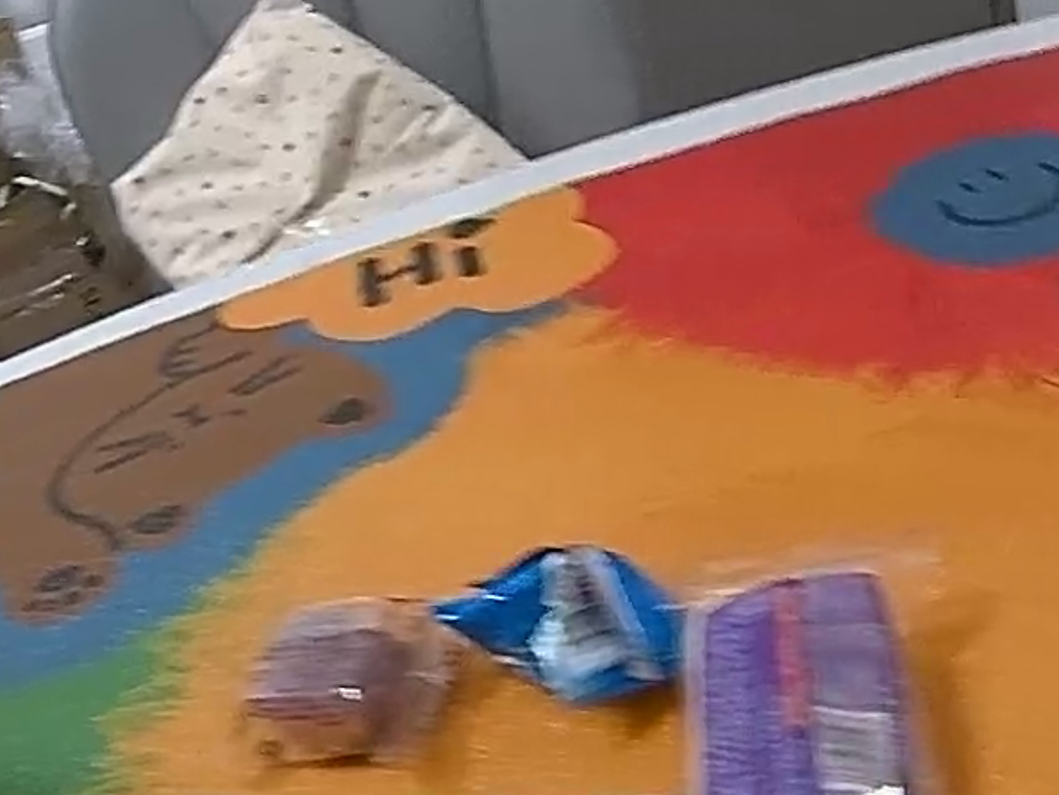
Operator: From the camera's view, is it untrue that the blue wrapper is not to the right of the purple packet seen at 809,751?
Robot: No
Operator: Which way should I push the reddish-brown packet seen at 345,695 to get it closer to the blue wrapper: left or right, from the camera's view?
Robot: Right
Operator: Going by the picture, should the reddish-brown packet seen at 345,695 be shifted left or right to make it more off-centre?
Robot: Left
